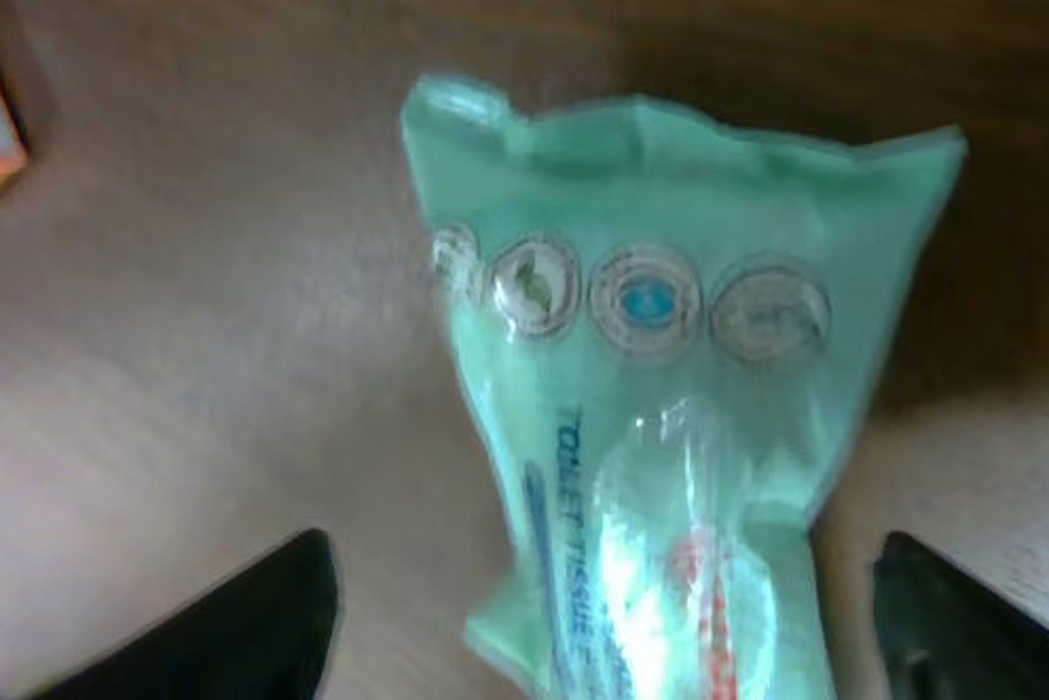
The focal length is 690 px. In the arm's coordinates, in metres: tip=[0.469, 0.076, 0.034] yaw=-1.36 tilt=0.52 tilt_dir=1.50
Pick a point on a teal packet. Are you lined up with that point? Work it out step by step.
Teal packet: at (675, 252)
Spot straight below the gripper: (598, 565)
Error right in the image ~ 0.007 m
Error up in the image ~ 0.043 m
Image right, in the arm's axes = (cos(yaw), sin(yaw)) = (cos(-1.36), sin(-1.36)) = (0.209, -0.978)
Image up, in the arm's axes = (-sin(yaw), cos(yaw)) = (0.978, 0.209)
Move = error right * image right + error up * image up = 0.007 * (0.209, -0.978) + 0.043 * (0.978, 0.209) = (0.044, 0.002) m
Goal = tip + move = (0.469, 0.076) + (0.044, 0.002) = (0.513, 0.078) m
Length of the move = sqrt(0.044**2 + 0.002**2) = 0.044 m
Lined up (within 0.02 m)? 0.044 >= 0.02, so no
